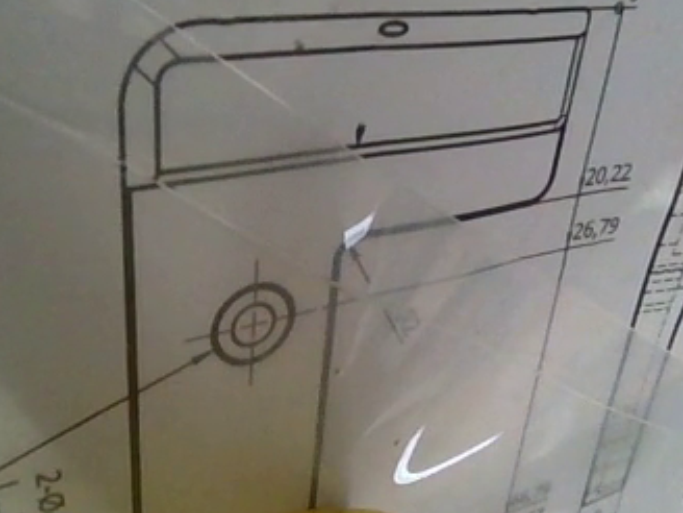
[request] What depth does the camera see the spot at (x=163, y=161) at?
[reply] About 6.0cm
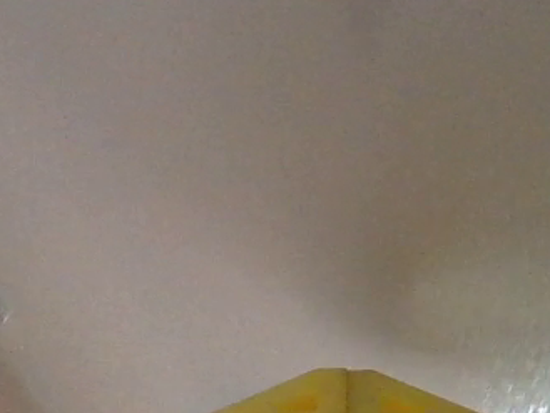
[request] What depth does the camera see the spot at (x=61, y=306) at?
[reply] About 15.1cm
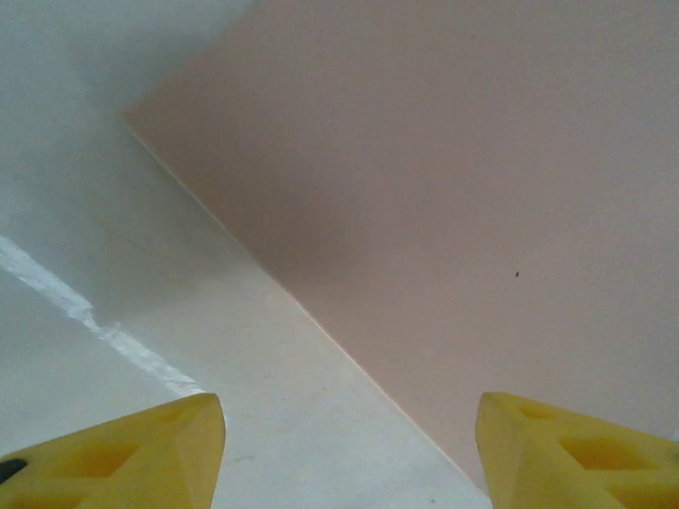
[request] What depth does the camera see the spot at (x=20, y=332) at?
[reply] About 10.6cm
